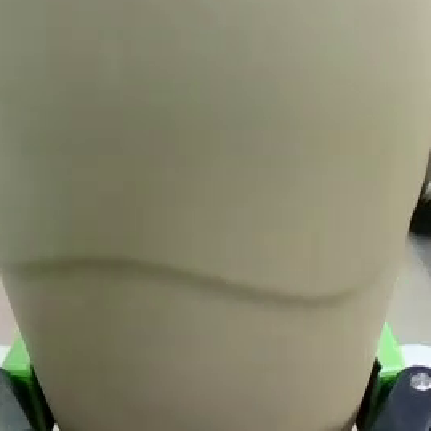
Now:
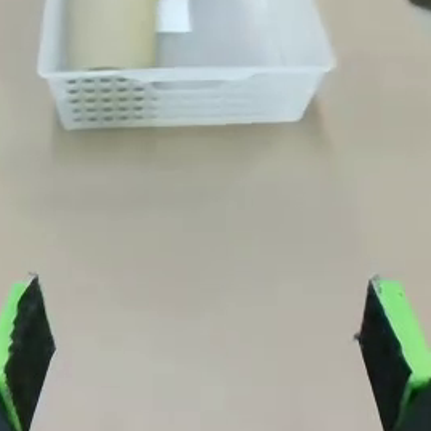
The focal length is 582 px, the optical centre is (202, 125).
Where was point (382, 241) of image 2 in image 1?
out of view
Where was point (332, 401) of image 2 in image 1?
out of view
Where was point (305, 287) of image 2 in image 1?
out of view
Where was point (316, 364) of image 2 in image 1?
out of view
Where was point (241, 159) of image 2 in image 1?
out of view
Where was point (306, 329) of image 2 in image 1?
out of view
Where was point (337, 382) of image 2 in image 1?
out of view
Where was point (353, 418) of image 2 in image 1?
out of view
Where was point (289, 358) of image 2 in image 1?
out of view
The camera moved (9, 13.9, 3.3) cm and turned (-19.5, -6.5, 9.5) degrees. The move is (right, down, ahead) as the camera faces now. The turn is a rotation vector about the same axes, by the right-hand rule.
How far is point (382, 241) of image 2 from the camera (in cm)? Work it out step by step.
Same point in image 1: out of view, so can't triangulate
Estimated depth: about 40.3 cm
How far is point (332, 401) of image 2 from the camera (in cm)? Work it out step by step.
Same point in image 1: out of view, so can't triangulate
Estimated depth: about 32.6 cm
